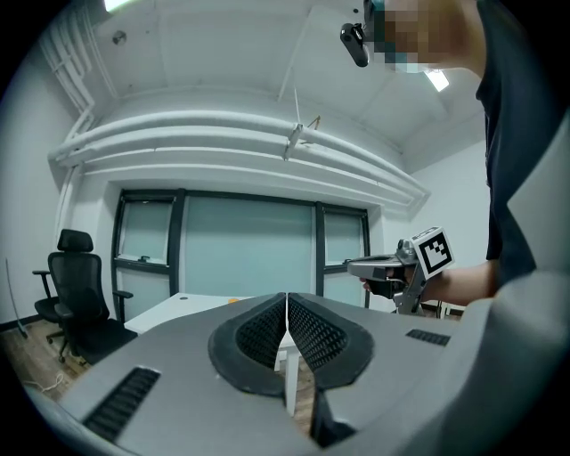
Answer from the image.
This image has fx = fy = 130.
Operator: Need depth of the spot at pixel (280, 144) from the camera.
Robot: 3.4 feet
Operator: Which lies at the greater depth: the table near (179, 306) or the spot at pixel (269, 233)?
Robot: the spot at pixel (269, 233)
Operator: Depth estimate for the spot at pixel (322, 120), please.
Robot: 5.4 feet
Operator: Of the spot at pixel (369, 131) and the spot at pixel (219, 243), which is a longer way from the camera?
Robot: the spot at pixel (369, 131)
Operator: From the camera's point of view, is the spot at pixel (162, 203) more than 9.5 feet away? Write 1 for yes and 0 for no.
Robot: 0
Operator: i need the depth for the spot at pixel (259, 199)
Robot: 5.2 feet
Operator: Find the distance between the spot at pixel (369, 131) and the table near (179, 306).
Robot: 11.6 feet
